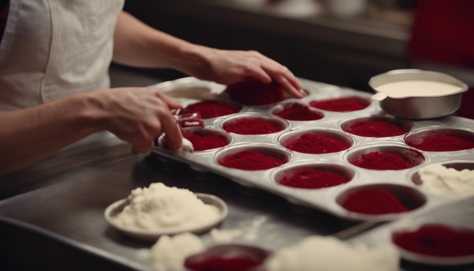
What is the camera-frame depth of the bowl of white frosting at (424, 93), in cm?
125.5
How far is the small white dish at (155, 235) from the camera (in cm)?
102.8
